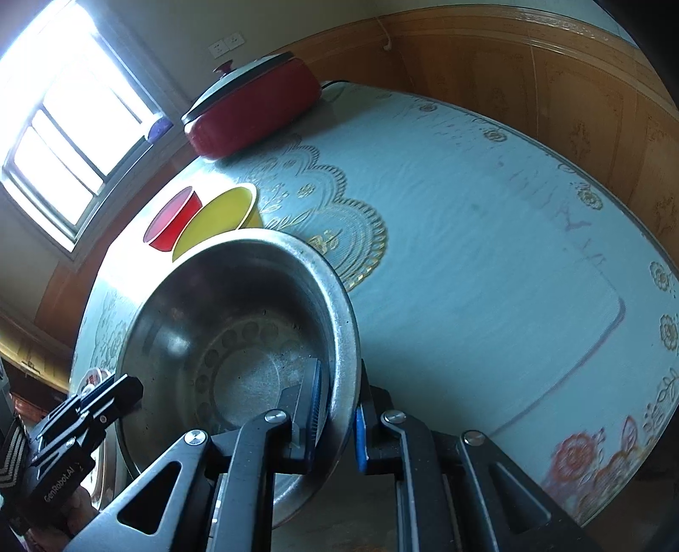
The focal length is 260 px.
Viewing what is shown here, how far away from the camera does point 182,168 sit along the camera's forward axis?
1.151 meters

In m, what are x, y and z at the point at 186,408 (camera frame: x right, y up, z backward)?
(-0.112, -0.086, -0.162)

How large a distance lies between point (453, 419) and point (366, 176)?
0.753 feet

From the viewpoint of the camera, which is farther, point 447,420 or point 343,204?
point 343,204

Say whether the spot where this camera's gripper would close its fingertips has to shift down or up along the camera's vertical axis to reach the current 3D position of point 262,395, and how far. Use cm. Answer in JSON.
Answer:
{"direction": "down", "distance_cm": 3.1}

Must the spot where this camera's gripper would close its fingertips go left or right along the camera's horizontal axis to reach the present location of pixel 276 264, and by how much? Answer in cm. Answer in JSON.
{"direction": "left", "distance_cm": 3.5}

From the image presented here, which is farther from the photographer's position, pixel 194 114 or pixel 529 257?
pixel 194 114

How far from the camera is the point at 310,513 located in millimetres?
114

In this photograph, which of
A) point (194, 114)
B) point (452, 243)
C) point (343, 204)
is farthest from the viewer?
point (194, 114)

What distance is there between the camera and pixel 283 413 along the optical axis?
7.9 cm

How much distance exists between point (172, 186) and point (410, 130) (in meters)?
0.679

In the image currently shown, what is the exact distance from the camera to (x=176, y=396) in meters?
0.163

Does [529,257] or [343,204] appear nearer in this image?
[529,257]

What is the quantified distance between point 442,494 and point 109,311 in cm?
61.0

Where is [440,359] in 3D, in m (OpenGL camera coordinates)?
(0.060, -0.036, -0.136)

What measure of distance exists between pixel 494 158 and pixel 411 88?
5.156 feet

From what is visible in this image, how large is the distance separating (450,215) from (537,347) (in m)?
0.117

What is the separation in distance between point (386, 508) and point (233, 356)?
0.148 meters

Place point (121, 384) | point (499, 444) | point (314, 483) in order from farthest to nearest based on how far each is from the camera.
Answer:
point (121, 384) → point (499, 444) → point (314, 483)

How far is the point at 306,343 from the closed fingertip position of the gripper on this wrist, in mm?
41

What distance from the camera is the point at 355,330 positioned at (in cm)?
10.5

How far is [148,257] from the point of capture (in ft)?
1.332

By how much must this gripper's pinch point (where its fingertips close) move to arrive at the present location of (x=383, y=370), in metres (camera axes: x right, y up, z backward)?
(0.028, -0.008, -0.017)

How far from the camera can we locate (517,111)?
66.8 centimetres

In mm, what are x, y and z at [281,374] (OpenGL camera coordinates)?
(-34, -53, -166)

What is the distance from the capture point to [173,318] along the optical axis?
176 millimetres

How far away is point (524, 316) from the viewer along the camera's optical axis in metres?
0.124
